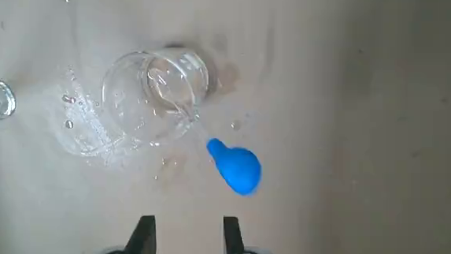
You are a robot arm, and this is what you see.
Query: From the wrist camera view, how far is the pipette from the fingertips? Roughly is fine. Reply in plain English.
Result: The gap from the gripper tips to the pipette is around 7cm.
